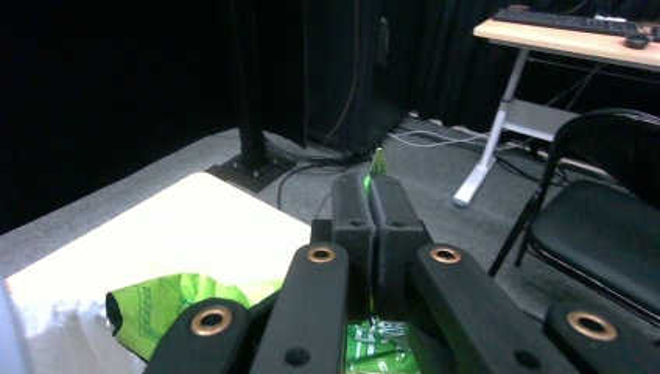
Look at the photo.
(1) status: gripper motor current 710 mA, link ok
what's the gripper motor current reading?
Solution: the gripper motor current is 710 mA.
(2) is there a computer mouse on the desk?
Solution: yes, there is
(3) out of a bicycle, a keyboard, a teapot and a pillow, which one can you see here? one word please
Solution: keyboard
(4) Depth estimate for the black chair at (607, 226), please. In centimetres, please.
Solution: around 80.6 centimetres
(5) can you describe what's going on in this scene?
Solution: a black two-jaw gripper is closed in the foreground, with shiny green packaging below it near a white surface. behind it there's grey carpet with some cables, a dark folding chair, and a light wood desk on the right. black curtains or panels cover much of the background.
